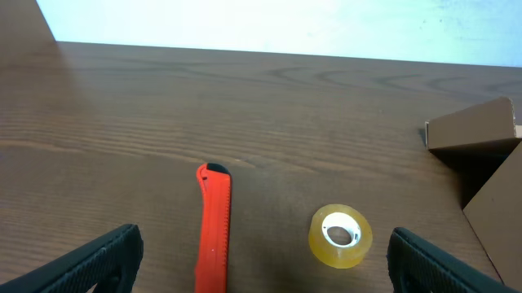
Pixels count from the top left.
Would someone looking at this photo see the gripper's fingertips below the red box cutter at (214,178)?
Yep.

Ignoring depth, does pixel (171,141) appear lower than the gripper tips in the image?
Nope.

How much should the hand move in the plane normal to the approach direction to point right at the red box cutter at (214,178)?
Left by 51 millimetres, down by 82 millimetres.

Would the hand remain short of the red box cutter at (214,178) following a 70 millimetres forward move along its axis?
Yep.

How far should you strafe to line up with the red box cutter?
Left by 51 millimetres.

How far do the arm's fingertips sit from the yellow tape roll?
155 millimetres.

